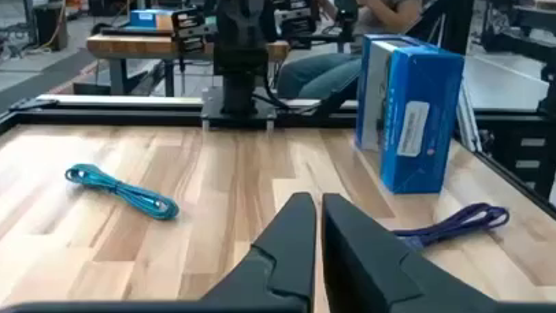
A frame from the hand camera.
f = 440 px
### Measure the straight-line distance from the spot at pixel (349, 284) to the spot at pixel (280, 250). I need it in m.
0.013 meters.

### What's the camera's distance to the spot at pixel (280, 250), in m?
0.075 meters.

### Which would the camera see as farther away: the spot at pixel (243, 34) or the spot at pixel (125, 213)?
The spot at pixel (243, 34).

